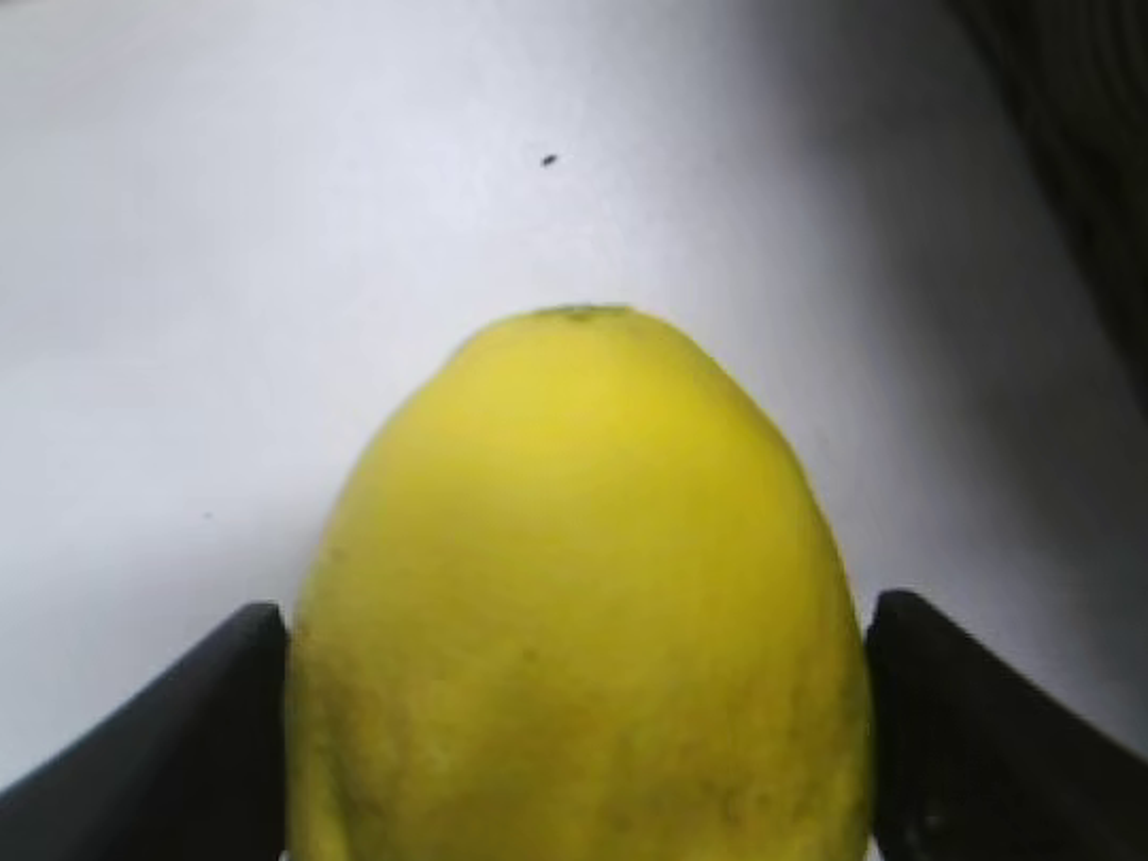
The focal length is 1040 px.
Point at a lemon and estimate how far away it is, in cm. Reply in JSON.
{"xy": [579, 689], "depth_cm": 8.4}
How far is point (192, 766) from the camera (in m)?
0.092
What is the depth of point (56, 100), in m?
0.141
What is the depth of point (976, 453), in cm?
14.2
